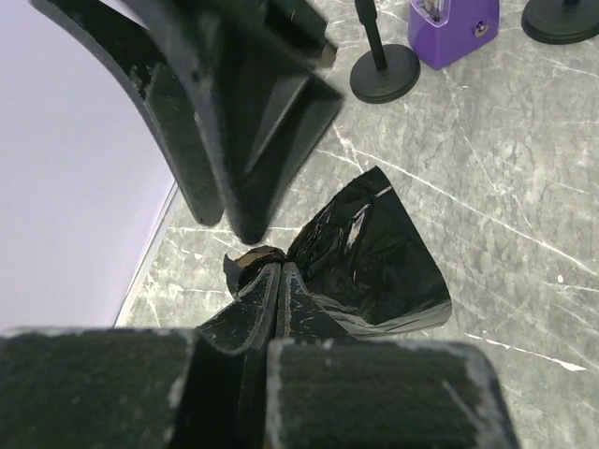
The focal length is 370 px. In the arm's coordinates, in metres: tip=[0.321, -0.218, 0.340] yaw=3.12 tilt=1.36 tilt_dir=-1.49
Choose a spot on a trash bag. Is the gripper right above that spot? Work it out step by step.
Trash bag: pixel (369, 270)
Going straight down, the gripper lands at: (410, 357)
Offset right in the picture ≈ 0.025 m (measured in the arm's xy plane; from this camera angle, the point appears left of the landing spot)
Offset up in the picture ≈ 0.012 m
Picture right, in the arm's axes = (cos(yaw), sin(yaw)) = (cos(3.12), sin(3.12)) = (-1.000, 0.022)
Picture up, in the arm's axes = (-sin(yaw), cos(yaw)) = (-0.022, -1.000)
Move = offset right × picture right + offset up × picture up = 0.025 × (-1.000, 0.022) + 0.012 × (-0.022, -1.000) = (-0.025, -0.011) m
Target = tip + move = (0.321, -0.218) + (-0.025, -0.011) = (0.296, -0.229) m
Length of the move = √((-0.025)² + (-0.011)²) = 0.027 m
Lined up (within 0.02 m)? 0.027 ≥ 0.02, so no
